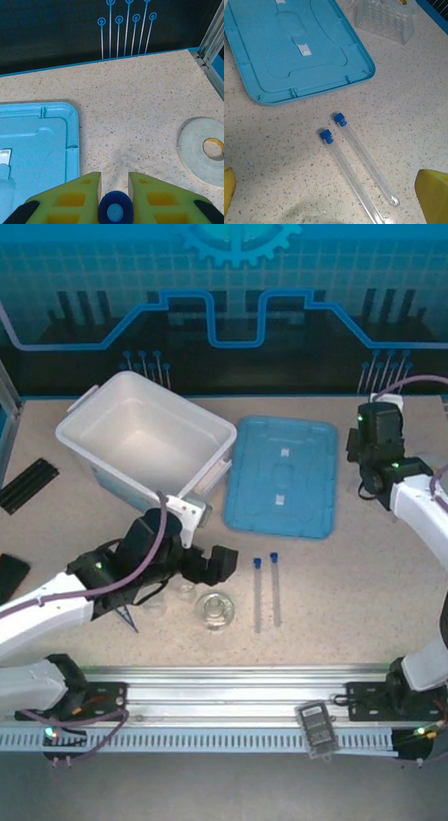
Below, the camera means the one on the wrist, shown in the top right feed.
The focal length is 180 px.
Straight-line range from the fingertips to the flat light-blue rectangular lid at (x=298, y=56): 27.5 cm.
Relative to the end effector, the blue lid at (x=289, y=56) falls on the left.
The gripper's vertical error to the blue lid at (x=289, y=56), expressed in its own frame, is 1.4 cm up.
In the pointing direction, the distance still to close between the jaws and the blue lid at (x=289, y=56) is 26.4 cm.
